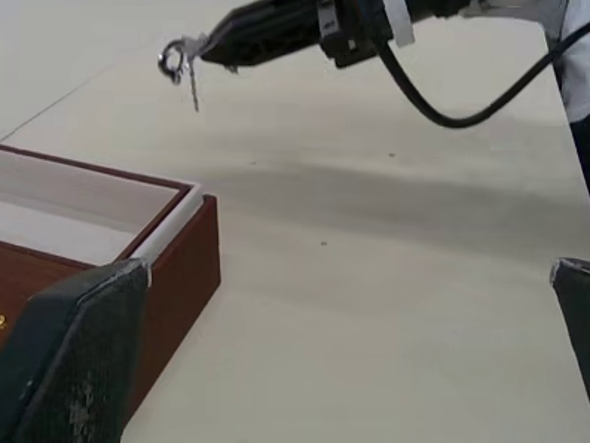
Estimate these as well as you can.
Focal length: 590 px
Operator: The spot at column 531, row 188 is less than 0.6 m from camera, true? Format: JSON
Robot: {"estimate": true}
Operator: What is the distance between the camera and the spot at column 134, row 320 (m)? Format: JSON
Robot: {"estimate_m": 0.095}
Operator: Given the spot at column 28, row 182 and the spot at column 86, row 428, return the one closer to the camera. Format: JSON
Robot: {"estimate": "spot at column 86, row 428"}
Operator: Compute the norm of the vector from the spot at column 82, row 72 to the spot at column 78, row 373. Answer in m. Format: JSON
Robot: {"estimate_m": 0.504}
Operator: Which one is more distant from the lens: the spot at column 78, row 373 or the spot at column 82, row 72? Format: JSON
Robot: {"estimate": "spot at column 82, row 72"}
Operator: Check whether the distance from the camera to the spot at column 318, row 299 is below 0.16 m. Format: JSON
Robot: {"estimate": false}
